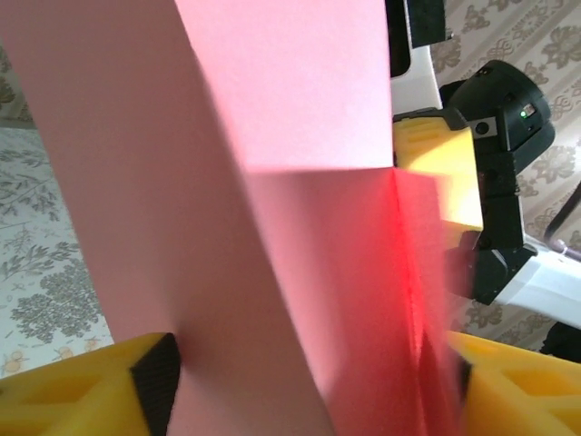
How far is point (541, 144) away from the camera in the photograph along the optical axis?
24.1cm

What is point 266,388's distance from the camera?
77mm

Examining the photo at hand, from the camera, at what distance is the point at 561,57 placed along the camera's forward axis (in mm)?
1073

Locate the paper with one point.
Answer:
[273,227]

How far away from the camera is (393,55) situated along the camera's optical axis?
0.171m

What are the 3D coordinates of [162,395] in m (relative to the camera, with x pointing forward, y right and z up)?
(0.084, -0.031, -0.042)

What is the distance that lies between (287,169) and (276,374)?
0.139 ft

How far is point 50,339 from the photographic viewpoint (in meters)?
0.365

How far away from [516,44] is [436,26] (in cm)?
121.0

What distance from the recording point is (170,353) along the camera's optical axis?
88 mm

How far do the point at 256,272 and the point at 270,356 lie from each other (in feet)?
0.063

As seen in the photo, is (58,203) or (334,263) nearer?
(334,263)

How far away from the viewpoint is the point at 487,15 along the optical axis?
110.2cm

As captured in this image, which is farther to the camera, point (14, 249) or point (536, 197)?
point (536, 197)

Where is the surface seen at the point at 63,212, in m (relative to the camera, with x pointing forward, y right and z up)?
(0.501, -0.330, 0.009)

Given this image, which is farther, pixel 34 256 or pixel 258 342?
pixel 34 256

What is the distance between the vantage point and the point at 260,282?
0.219 ft

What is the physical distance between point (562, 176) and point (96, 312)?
4.328 ft
